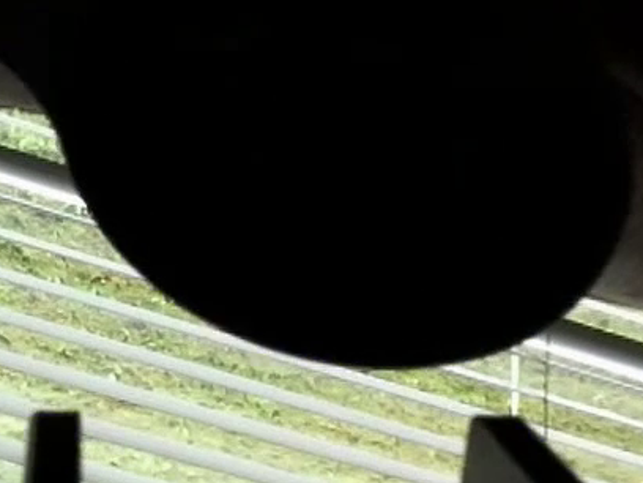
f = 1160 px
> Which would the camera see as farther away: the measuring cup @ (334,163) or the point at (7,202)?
point at (7,202)
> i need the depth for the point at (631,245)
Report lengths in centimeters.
26.5
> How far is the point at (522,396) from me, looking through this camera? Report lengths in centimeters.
63.5
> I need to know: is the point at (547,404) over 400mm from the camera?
yes
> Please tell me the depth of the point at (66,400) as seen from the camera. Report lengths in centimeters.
50.9
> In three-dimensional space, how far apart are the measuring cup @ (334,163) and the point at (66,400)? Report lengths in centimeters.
35.2
